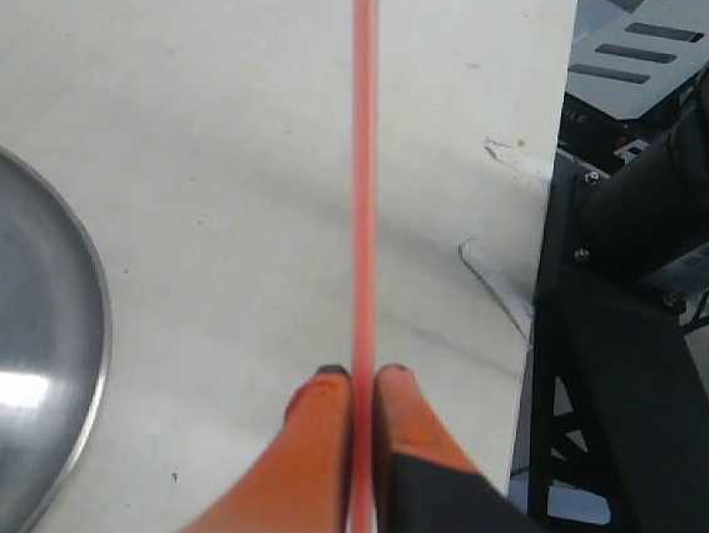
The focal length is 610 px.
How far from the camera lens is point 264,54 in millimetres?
402

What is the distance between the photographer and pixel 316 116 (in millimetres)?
390

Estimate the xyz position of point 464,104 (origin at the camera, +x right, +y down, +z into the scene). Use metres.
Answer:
(0.079, -0.116, 0.438)

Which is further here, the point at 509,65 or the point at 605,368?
the point at 509,65

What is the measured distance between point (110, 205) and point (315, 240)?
0.108 m

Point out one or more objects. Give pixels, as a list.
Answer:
- stick (363, 162)

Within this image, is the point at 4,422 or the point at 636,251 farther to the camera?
the point at 636,251

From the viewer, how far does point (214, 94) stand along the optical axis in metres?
0.373

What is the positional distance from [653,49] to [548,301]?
0.982 m

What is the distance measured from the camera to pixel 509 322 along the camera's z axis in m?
0.362

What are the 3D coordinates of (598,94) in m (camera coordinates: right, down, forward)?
(0.501, -0.353, 1.262)

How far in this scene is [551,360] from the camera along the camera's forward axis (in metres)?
0.381

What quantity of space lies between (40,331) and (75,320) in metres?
0.015

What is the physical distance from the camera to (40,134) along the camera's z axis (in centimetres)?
32.3

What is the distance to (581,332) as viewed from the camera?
36.9 cm

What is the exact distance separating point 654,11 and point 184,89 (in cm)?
102.9

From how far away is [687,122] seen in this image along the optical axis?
0.327 m
